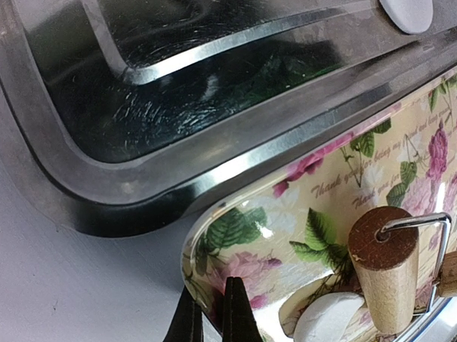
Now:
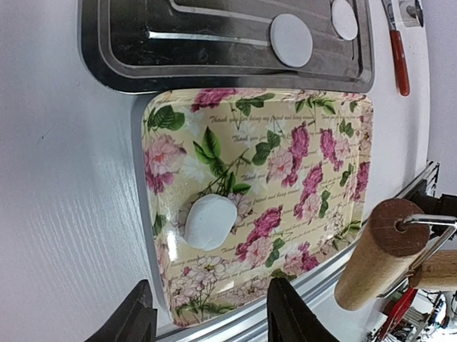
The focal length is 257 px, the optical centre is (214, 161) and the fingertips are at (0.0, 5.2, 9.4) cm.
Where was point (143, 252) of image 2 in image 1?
out of view
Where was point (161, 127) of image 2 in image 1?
[225, 246]
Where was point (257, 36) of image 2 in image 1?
out of view
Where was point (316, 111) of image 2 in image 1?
[450, 95]
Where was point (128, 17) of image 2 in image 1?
[80, 62]
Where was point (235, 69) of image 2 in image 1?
[340, 79]
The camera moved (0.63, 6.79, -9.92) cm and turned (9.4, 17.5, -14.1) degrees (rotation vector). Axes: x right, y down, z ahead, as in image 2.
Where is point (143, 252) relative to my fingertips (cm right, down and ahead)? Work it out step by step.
Match in image 1: out of view, so can't triangulate
Depth by eye: about 19.5 cm
Right of the camera: about -5.7 cm
Down from the camera: about 7.4 cm
From the fingertips = (right, down, depth) - fingertips = (-5.7, 7.4, 19.5) - (0.0, 5.2, 9.4) = (-5.7, 2.2, 10.1) cm
Is that point where the fingertips would close? no
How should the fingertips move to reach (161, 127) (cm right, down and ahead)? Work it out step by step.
Match in image 1: (225, 246)
Lens distortion: small
Without the rotation = (225, 246) rotated by (-9.4, -17.5, 14.1) degrees = (113, 291)
Parallax in y = 291 - 127 = 164 px
Pixels from centre = 291 - 161 = 130 px
Depth = (focal length * move down - pixels from centre * move ahead) / parallax = (257 * 6.79 - 130 * (-9.92)) / 164 = (1745.03 - (-1289.6)) / 164 = 3034.63 / 164 = 18.5 cm
Right of the camera = (x - centre x) * depth / focal length = (161 - 214) * 18.5 / 257 = -3.8 cm
Down from the camera = (y - centre y) * depth / focal length = (127 - 161) * 18.5 / 257 = -2.4 cm
From the fingertips = (right, down, depth) - fingertips = (-3.8, -2.4, 18.5) - (0.0, 5.2, 9.4) = (-3.8, -7.6, 9.1) cm
Is that point where the fingertips would close? no
